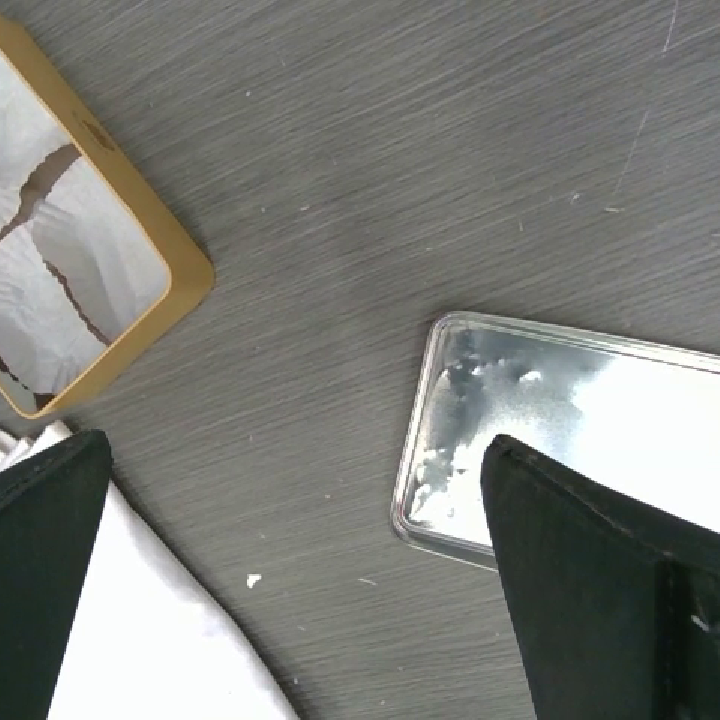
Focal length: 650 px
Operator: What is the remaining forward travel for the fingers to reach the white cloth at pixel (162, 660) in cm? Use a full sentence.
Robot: The along-axis distance from the fingertips to the white cloth works out to 2.5 cm.
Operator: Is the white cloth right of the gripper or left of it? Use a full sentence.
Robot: From the hand's current position, the white cloth is to the left.
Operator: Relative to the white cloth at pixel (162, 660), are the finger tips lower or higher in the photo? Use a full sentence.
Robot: In the photo, the finger tips appear higher than the white cloth at pixel (162, 660).
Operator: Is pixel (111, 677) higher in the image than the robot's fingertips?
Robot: No.
